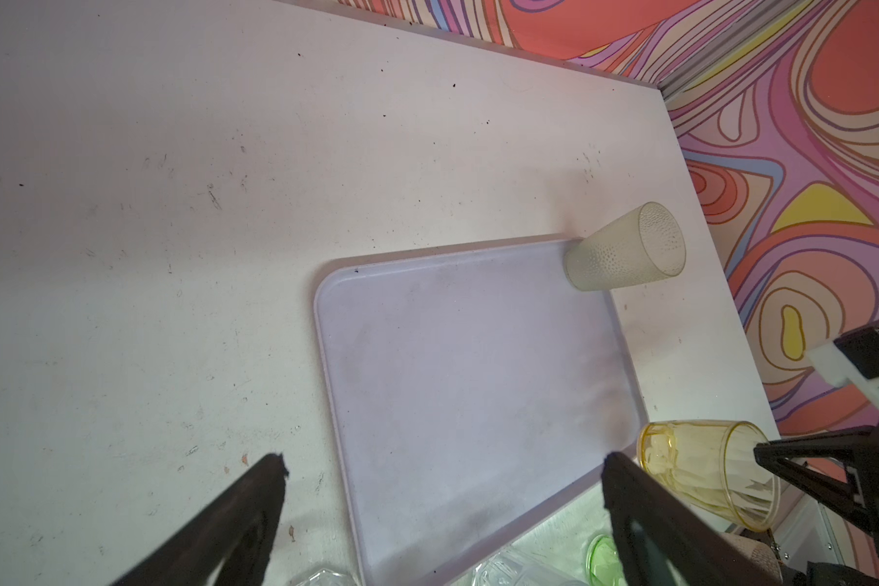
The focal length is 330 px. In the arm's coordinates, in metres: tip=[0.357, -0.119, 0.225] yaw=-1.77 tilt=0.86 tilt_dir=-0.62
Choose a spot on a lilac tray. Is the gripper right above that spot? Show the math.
Lilac tray: pixel (477, 365)
Spot straight below the gripper: (331, 425)
Error right in the picture ~ 0.144 m
Error up in the picture ~ 0.050 m
Picture right, in the arm's axes = (cos(yaw), sin(yaw)) = (cos(-1.77), sin(-1.77)) = (-0.198, -0.980)
Picture up, in the arm's axes = (-sin(yaw), cos(yaw)) = (0.980, -0.198)
Move = error right * picture right + error up * picture up = 0.144 * (-0.198, -0.980) + 0.050 * (0.980, -0.198) = (0.020, -0.151) m
New position = tip + move = (0.357, -0.119) + (0.020, -0.151) = (0.377, -0.270) m
Length of the move = sqrt(0.020**2 + (-0.151)**2) = 0.152 m
Lined up (within 0.02 m)? 0.152 >= 0.02, so no
